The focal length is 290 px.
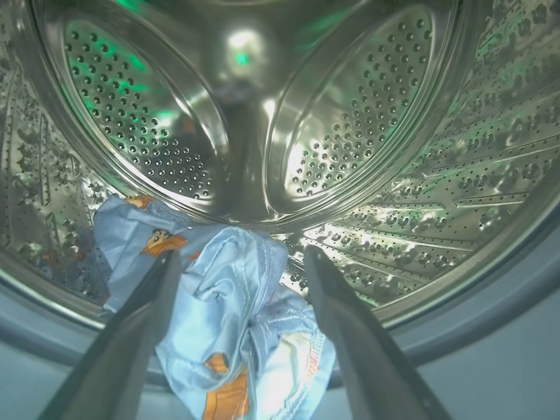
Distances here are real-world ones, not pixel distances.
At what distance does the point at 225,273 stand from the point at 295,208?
0.33 meters

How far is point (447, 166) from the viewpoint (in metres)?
0.36

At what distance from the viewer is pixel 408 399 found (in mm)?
55

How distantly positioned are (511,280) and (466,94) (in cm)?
28.5

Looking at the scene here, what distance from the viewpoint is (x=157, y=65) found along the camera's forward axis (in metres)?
0.34

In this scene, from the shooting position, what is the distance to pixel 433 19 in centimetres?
36.3

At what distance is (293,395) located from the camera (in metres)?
0.16

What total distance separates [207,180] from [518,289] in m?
0.38

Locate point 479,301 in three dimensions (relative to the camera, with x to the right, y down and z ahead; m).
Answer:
(0.107, 0.049, 0.160)

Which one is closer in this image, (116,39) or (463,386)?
(463,386)

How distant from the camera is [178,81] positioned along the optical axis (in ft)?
1.15

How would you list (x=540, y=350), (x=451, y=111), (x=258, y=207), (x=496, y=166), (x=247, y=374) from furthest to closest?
(x=258, y=207) > (x=451, y=111) > (x=496, y=166) > (x=247, y=374) > (x=540, y=350)

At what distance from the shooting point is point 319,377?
176 mm

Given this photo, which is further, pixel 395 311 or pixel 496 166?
pixel 496 166

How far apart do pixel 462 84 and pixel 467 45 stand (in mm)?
42

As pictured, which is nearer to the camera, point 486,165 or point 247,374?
point 247,374

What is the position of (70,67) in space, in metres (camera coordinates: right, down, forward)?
(-0.261, -0.179, 0.330)

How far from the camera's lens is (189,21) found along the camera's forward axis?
1.040ft

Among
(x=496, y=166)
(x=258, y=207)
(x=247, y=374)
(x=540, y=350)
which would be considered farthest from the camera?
(x=258, y=207)

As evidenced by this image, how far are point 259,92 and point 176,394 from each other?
1.097ft

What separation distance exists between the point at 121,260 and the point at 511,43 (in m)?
0.44

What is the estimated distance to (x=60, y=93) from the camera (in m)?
0.33

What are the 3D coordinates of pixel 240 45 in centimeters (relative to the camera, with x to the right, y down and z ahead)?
(-4.7, -19.3, 33.6)
